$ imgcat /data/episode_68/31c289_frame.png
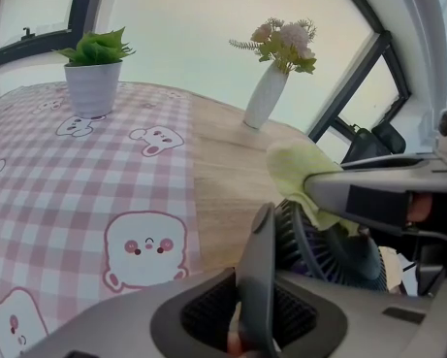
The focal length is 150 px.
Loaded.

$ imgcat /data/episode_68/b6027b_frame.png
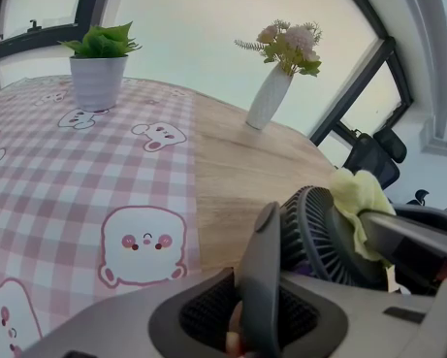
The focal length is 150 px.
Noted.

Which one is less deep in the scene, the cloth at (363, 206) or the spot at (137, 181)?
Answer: cloth at (363, 206)
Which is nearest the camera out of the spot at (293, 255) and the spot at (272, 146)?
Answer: spot at (293, 255)
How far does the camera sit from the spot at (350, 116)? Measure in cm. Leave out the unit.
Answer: 101.1
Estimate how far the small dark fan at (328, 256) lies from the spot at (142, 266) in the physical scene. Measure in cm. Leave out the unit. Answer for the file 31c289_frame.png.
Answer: 15.0
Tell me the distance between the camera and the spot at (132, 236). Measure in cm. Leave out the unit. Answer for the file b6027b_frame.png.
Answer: 12.0
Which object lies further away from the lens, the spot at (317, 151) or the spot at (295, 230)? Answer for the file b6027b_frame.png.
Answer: spot at (317, 151)
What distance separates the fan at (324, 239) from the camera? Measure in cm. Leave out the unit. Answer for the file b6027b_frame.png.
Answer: 9.5
